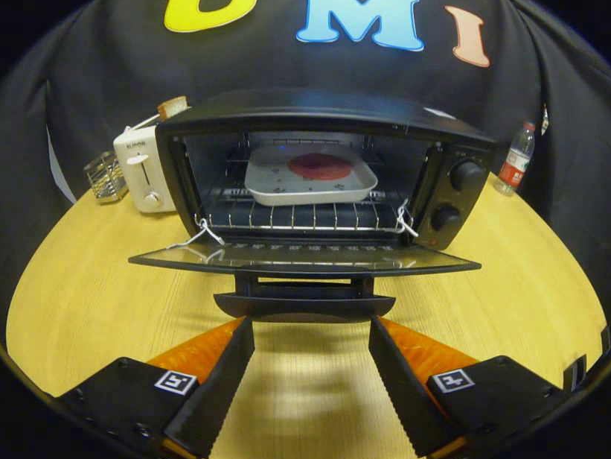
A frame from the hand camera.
[INFO] pixel (501, 221) z distance from camera: 13.2in
[INFO] farther from lens, pixel (200, 242) or pixel (500, 111): pixel (500, 111)
[INFO] depth to the white toaster at (144, 171): 9.2in
[INFO] farther from camera (pixel (346, 191) vs pixel (171, 288)): pixel (346, 191)
[INFO] camera depth of pixel (265, 237): 9.4in
[INFO] range pixel (501, 221) to the white toaster at (144, 171): 22.5in
[INFO] pixel (118, 253) camera distance: 9.0in
